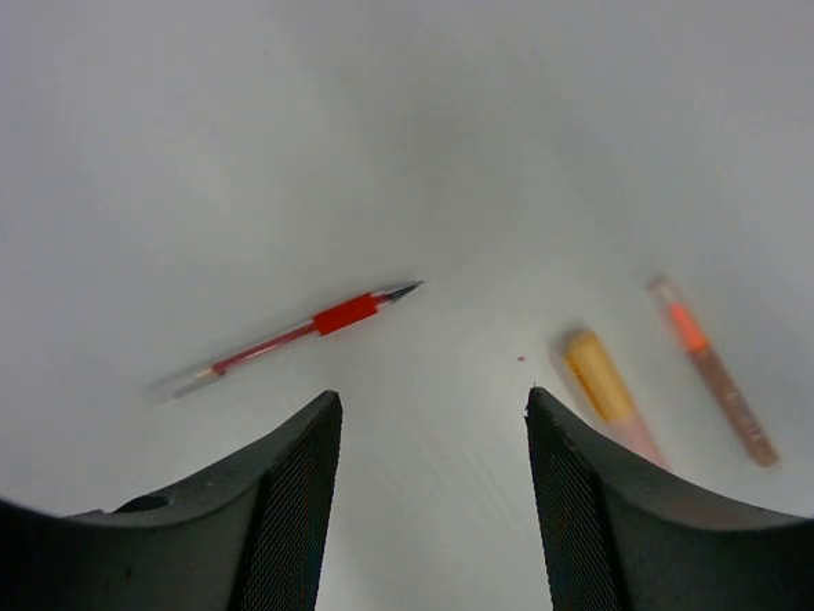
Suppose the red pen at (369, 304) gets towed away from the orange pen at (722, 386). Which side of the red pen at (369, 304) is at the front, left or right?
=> Left.
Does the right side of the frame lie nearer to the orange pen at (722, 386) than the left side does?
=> Yes.
